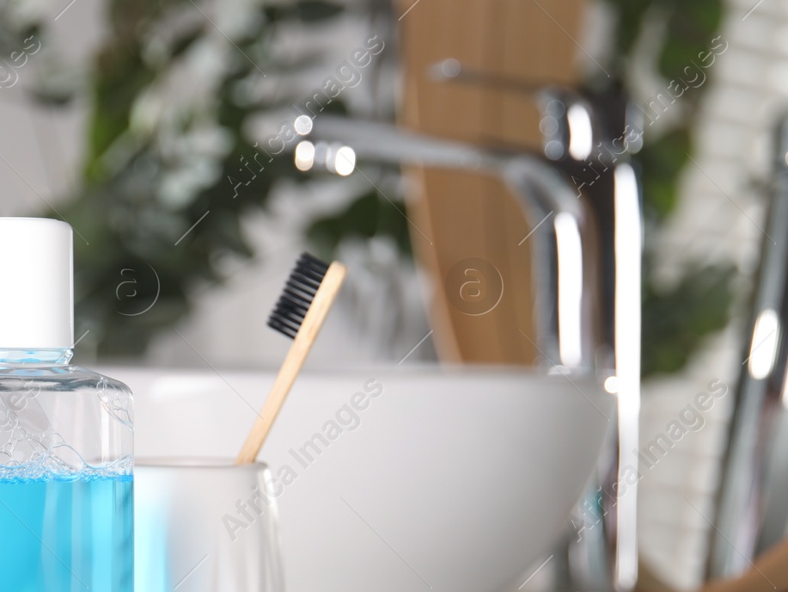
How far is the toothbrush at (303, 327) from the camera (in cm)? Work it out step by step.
Edges: (337, 261), (238, 463)
Physical span across the view: about 6.3 cm
Span in the image = sqrt((337 - 238)^2 + (463 - 261)^2) = 225 px
Focal length: about 3310 px
Depth = focal length * physical span / span in the image = 3310 * 6.3 / 225 = 92.7 cm
